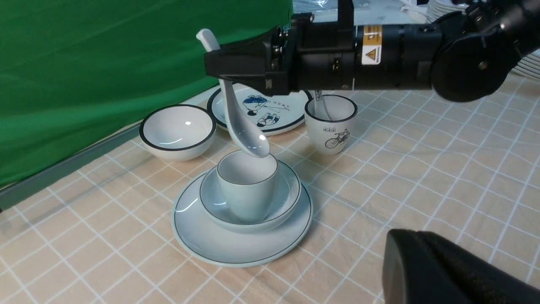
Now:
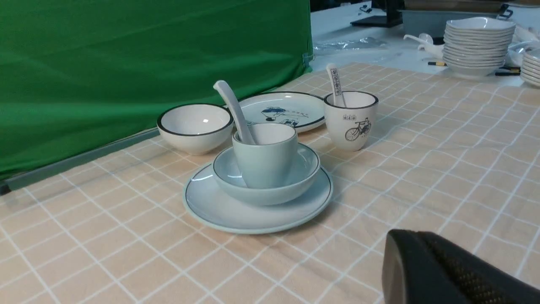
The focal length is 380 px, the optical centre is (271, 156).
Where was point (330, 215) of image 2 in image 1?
[310, 237]
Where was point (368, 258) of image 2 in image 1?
[343, 287]
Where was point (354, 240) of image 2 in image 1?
[331, 267]
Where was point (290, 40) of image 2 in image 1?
[269, 13]
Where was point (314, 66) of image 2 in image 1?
hidden
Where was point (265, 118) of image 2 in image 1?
[247, 111]
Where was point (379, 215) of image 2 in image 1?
[354, 237]
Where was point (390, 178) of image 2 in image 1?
[365, 190]
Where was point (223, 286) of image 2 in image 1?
out of view
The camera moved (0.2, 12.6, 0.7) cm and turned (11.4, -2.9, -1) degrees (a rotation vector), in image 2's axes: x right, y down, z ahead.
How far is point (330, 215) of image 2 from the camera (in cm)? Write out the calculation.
Same point in image 1: (310, 237)
Lens distortion: small
Corrected for the turn = (310, 237) rotated by (-11.4, 2.9, 1) degrees = (331, 322)
Shift in y = 322 - 215 = 107 px
Pixels from centre = 322 - 156 = 166 px
Depth = (focal length * move down - pixels from centre * move ahead) / shift = (380 * 12.6 - 166 * 0.7) / 107 = (4788 - 116.2) / 107 = 4671.8 / 107 = 43.7 cm
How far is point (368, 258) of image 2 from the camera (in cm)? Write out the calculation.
Same point in image 1: (343, 287)
Lens distortion: small
Corrected for the turn = (343, 287) rotated by (-11.4, 2.9, 1) degrees = (368, 383)
Shift in y = 383 - 258 = 125 px
Pixels from centre = 383 - 156 = 227 px
Depth = (focal length * move down - pixels from centre * move ahead) / shift = (380 * 12.6 - 227 * 0.7) / 125 = (4788 - 158.9) / 125 = 4629.1 / 125 = 37.0 cm
